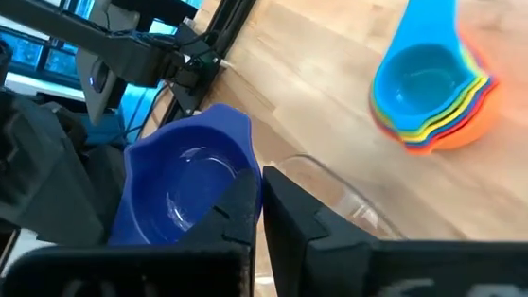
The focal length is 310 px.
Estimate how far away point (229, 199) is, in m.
0.079
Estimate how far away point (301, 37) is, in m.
0.420
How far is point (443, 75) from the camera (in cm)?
22.0
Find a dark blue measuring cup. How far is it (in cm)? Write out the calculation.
Position in the image: (184, 164)
Endpoints: (114, 219), (250, 129)
Span in the image = √((250 − 114)² + (219 − 129)²) = 163 px
Physical span ≈ 6.4 cm
Depth = focal length × physical span ÷ span in the image = 310 × 6.4 ÷ 163 = 12.2 cm
